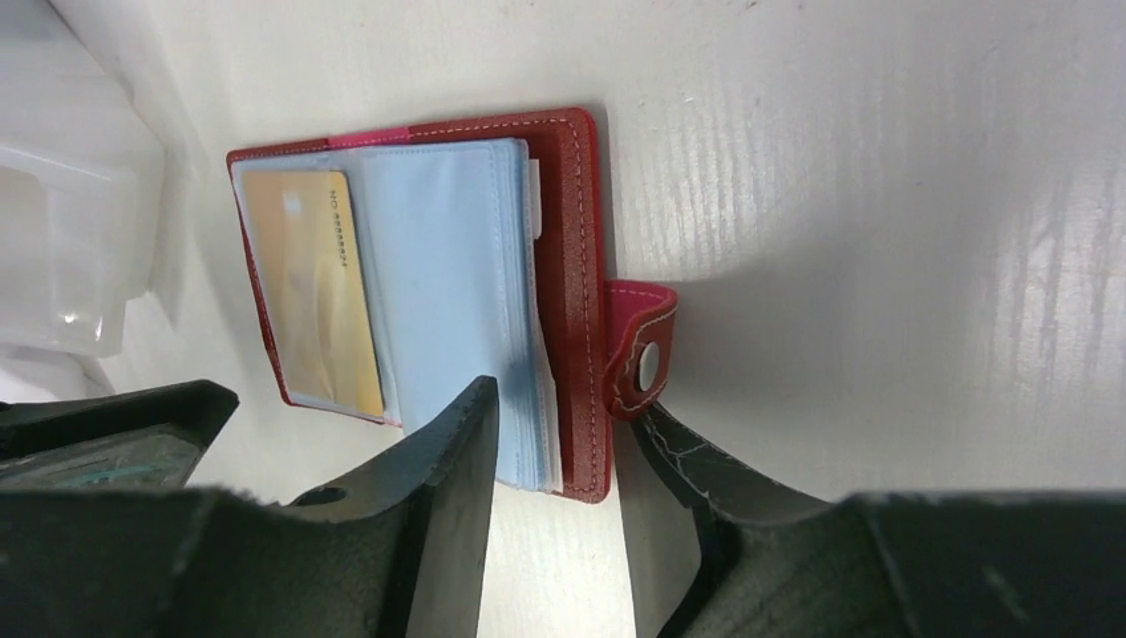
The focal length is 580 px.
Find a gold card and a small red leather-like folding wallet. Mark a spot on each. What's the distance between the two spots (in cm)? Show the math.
Gold card: pixel (299, 205), depth ≈ 19.0 cm
Small red leather-like folding wallet: pixel (607, 318), depth ≈ 14.1 cm
Gap across the image ≈ 10.5 cm
Depth gap = 19.0 - 14.1 = 4.9 cm
Straight-line distance = sqrt(gap across the image^2 + depth gap^2) = sqrt(10.5^2 + 4.9^2) = 11.6 cm
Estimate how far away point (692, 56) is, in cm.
11.7
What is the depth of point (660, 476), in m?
0.082
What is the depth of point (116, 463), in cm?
16.5
